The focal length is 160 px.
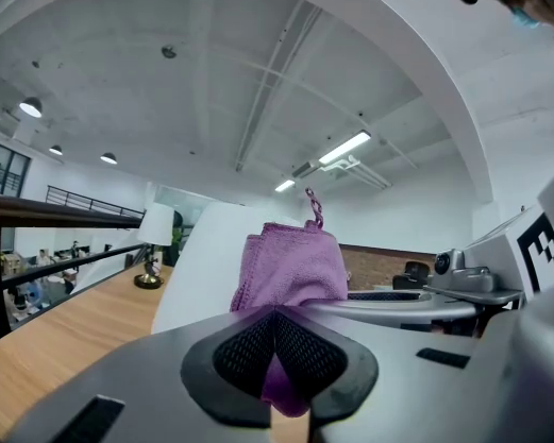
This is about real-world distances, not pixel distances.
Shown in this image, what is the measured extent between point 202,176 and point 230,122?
2.828 metres

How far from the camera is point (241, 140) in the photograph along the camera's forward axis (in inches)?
165.31

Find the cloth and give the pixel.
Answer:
[291,271]

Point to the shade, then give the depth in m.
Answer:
[156,225], 0.598 m

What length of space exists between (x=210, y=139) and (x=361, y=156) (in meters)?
4.210

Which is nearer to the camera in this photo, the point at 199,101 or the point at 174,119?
the point at 199,101

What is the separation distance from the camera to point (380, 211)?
333.2 cm

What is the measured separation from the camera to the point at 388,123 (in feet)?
7.120

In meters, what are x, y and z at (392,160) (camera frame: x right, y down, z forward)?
(2.454, -1.294, 2.890)

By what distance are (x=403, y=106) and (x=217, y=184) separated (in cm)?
586.8

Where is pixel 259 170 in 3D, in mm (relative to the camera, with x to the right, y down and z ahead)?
(-611, -1856, 5661)

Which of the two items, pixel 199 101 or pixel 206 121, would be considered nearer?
pixel 199 101

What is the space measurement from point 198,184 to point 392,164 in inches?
241.48

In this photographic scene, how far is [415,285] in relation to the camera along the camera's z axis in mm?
1388

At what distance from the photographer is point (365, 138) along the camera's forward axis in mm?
2157

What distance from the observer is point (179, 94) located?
2626mm

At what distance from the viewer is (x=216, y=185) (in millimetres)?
5866

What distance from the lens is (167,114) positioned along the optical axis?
130.43 inches

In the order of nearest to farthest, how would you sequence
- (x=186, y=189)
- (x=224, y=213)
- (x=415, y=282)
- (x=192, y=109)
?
(x=224, y=213), (x=415, y=282), (x=192, y=109), (x=186, y=189)
